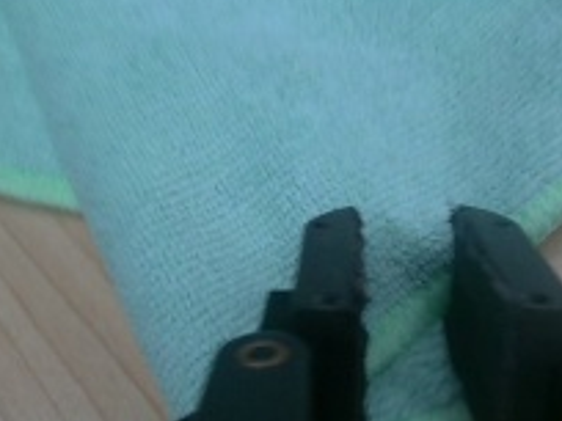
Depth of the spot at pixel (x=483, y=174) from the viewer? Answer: 10.6 cm
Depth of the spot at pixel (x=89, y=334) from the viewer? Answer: 13.3 cm
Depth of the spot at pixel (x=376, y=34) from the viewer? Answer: 13.6 cm
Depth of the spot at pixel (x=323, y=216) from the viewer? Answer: 9.8 cm
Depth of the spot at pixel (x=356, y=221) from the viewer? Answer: 9.6 cm
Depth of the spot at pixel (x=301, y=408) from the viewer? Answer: 6.1 cm
